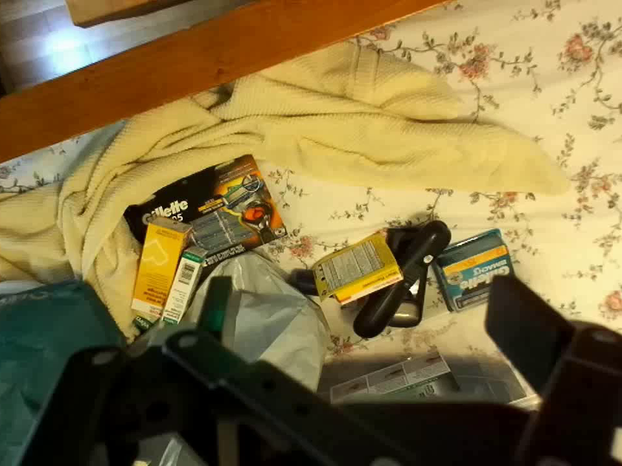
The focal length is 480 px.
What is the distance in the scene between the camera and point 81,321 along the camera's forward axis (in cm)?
58.3

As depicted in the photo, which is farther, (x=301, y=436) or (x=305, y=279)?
(x=305, y=279)

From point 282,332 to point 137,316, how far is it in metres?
0.232

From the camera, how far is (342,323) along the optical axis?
0.726 metres

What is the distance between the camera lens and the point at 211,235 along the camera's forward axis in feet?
2.155

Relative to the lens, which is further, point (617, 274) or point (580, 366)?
point (617, 274)

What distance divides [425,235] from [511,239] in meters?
0.131

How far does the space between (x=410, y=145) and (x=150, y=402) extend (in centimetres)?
52.9

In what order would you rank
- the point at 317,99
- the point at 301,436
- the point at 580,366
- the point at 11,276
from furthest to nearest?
1. the point at 11,276
2. the point at 317,99
3. the point at 580,366
4. the point at 301,436

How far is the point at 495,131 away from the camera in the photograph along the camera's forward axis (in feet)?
1.978

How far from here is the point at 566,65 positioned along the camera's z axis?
0.606 metres

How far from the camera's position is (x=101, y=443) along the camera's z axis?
0.081 metres

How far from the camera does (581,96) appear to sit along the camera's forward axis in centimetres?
61.6

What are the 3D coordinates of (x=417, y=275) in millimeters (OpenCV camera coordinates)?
(145, 58, 664)

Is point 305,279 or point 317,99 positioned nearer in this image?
point 317,99

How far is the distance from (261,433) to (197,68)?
477 mm

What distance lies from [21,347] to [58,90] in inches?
11.34

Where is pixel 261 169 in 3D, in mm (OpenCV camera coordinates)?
(-69, -87, 651)

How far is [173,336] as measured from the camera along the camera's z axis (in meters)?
0.113

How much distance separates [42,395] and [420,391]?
0.421 meters

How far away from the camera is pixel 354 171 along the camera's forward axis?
2.036ft

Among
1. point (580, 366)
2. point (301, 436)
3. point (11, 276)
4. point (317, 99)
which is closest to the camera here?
point (301, 436)

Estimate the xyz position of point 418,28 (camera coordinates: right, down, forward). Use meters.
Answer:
(0.130, -0.248, 0.590)
